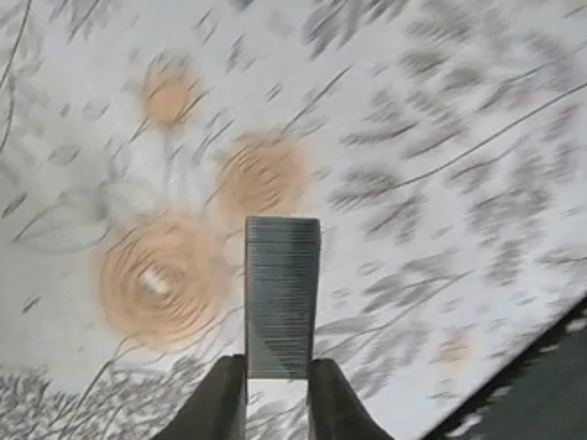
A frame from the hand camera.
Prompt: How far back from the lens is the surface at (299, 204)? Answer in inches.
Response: 9.6 in

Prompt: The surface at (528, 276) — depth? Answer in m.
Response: 0.285 m

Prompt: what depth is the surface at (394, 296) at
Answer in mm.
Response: 263 mm

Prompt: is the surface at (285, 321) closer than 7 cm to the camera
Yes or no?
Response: no

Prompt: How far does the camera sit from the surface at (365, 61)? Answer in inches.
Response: 9.6 in

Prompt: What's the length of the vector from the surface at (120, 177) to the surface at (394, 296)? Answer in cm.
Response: 10.2 cm

